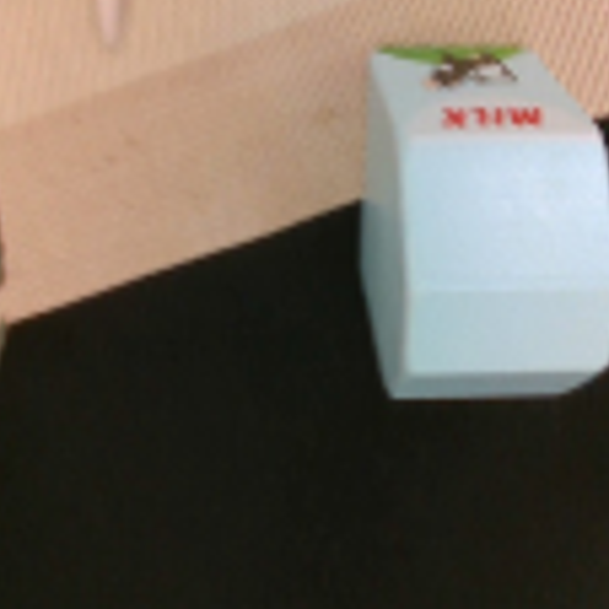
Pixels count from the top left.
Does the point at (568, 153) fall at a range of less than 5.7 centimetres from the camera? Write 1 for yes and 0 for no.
0
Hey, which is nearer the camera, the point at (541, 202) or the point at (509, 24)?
the point at (541, 202)
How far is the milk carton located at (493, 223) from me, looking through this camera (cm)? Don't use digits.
fourteen centimetres
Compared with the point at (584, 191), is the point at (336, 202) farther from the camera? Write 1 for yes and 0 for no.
1
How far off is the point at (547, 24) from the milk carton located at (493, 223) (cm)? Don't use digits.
six centimetres
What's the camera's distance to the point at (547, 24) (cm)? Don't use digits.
eighteen centimetres
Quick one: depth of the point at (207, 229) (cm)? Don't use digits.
twenty centimetres
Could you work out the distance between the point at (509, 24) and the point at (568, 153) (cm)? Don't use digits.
five centimetres
